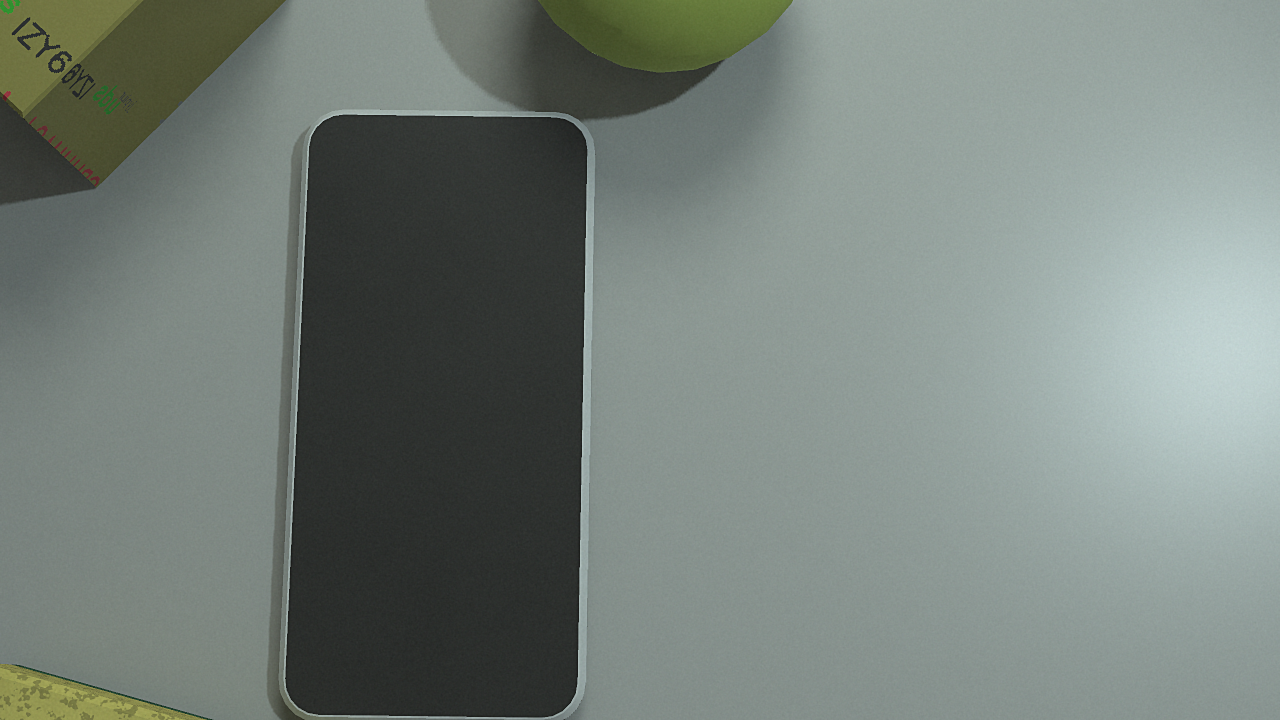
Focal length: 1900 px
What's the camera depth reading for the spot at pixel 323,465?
48.6 cm
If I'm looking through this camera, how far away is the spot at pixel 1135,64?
51.5 cm
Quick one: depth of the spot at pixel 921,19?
51.7 cm
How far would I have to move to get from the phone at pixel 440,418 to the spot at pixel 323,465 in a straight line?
3.2 cm
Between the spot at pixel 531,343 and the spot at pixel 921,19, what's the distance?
13.9 cm
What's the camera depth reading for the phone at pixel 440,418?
48.9 cm
